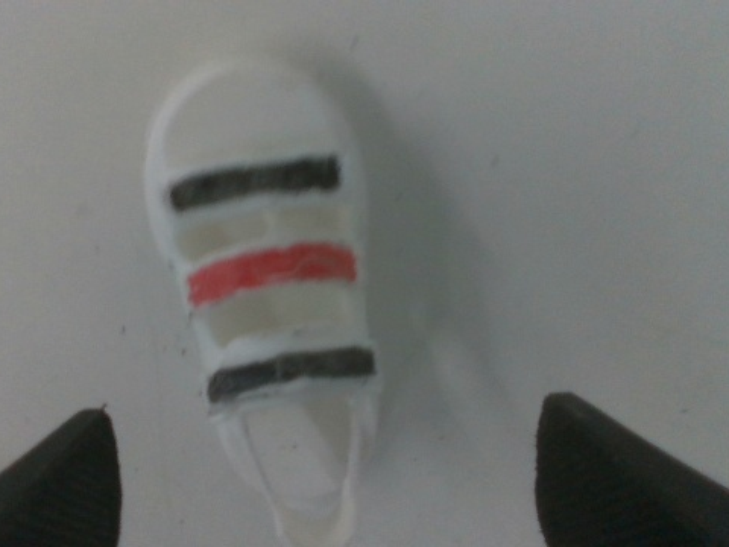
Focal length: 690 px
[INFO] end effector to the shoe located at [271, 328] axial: 5 centimetres
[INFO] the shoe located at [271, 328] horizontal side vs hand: left
